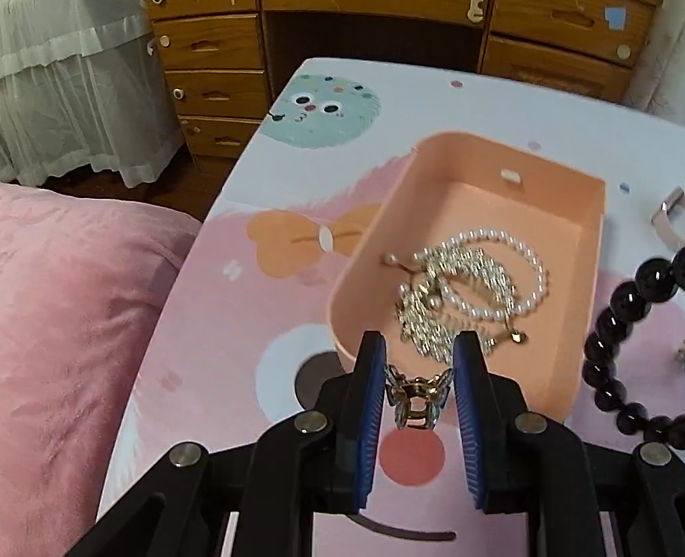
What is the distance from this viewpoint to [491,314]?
0.230 meters

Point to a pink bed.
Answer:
(0,323)

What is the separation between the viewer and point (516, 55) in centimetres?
69.6

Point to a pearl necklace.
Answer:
[521, 270]

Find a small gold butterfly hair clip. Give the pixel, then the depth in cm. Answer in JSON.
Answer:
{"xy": [416, 397], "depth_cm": 12.2}

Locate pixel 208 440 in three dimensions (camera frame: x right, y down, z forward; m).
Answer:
(-0.077, 0.090, 0.210)

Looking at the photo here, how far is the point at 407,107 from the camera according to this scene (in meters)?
0.355

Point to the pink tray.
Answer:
(588, 243)

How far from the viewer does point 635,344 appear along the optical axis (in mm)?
213

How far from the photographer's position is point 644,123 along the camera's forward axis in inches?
13.28

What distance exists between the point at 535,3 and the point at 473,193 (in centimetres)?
60.2

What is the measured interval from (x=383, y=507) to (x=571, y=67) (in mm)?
858

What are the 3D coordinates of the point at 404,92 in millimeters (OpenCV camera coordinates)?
(56, -182, 370)

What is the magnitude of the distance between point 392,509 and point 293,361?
98 millimetres

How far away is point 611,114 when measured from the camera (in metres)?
0.344

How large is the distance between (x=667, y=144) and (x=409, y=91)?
28.6 centimetres

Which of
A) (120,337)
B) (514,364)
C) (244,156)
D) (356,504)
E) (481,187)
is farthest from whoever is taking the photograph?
(120,337)

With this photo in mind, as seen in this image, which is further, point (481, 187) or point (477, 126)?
point (477, 126)

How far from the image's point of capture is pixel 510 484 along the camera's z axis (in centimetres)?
6.6

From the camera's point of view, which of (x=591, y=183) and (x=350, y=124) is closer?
(x=591, y=183)

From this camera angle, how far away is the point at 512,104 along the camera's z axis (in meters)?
0.354
